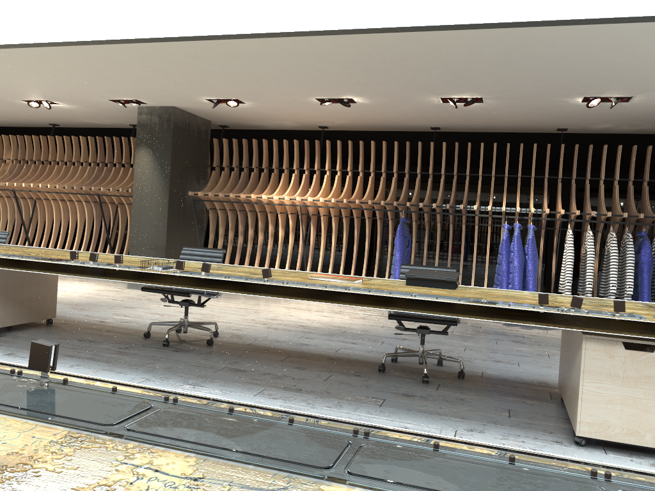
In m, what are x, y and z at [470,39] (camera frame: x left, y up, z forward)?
(-1.20, 1.64, 4.75)

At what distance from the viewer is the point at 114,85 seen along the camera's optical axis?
729cm

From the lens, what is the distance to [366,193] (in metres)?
8.67

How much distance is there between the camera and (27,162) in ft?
72.5

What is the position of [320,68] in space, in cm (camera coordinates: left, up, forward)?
(7, 174, 591)

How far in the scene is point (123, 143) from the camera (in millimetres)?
10168

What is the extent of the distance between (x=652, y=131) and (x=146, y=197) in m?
7.38

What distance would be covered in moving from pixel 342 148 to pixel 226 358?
8.51 m

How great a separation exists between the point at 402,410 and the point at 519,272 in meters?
4.12

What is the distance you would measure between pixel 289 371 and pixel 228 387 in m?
0.65

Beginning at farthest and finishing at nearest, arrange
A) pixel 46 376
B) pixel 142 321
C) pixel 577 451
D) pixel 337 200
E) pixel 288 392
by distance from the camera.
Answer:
pixel 337 200, pixel 142 321, pixel 288 392, pixel 577 451, pixel 46 376

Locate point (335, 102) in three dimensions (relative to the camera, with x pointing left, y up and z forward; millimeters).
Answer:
(-105, 1756, 7476)

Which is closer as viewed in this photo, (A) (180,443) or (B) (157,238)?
(A) (180,443)

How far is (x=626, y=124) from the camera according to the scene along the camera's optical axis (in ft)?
25.2

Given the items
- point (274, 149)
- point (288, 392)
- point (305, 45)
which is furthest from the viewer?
point (274, 149)

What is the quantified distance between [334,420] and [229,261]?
588 inches

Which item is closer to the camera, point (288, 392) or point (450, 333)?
point (288, 392)

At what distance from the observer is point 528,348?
19.6ft

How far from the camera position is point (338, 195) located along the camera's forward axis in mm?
9100

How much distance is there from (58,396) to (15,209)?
1142 cm

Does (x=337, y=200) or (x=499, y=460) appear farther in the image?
(x=337, y=200)

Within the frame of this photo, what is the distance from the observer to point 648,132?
811 centimetres

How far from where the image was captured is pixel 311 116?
334 inches
